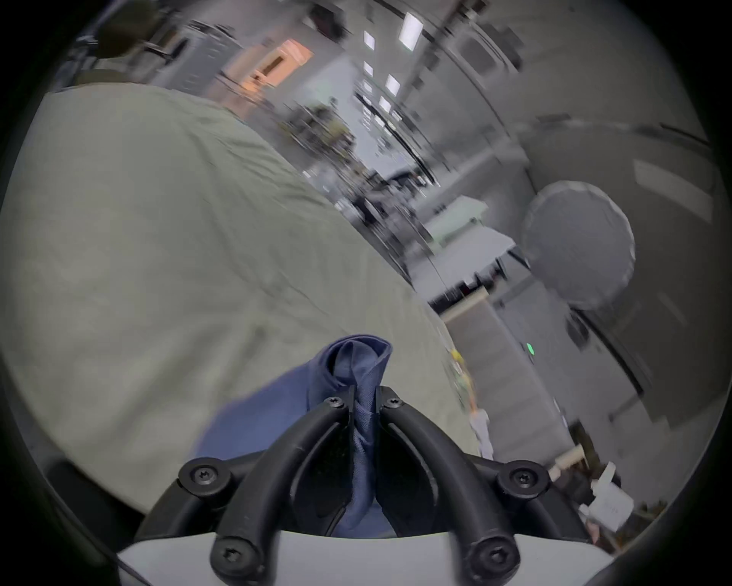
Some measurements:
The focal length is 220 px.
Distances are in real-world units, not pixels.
pixel x=474, y=406 → pixel x=318, y=105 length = 6.79 m
pixel x=174, y=308 depth estimate = 0.17 m
depth of pixel x=318, y=105 = 4.27 m
nearer the camera, pixel x=262, y=150 or pixel x=215, y=145 = pixel x=215, y=145
camera depth of pixel x=479, y=281 = 4.18 m
pixel x=474, y=406 distance from lens = 0.86 m
